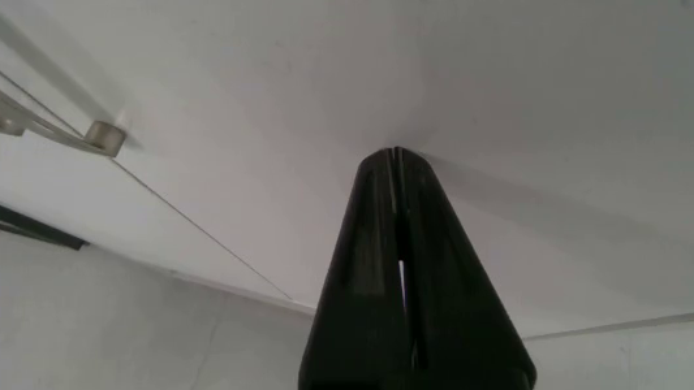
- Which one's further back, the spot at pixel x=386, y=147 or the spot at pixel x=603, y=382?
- My answer is the spot at pixel x=603, y=382.
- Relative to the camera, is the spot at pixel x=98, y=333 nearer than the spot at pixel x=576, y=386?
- No
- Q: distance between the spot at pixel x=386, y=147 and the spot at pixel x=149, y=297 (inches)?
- Looks like 34.2 inches.
